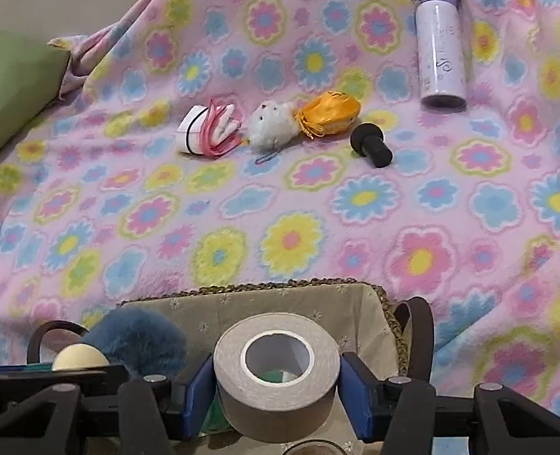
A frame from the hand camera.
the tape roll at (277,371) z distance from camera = 0.14 meters
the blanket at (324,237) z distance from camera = 0.36 meters
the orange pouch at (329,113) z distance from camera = 0.49 meters
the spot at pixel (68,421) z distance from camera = 0.07 meters
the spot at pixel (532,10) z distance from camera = 0.40 meters
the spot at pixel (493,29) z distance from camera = 0.47 meters
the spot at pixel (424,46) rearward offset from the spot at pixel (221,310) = 0.17 meters
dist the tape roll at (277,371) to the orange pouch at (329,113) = 0.40 meters
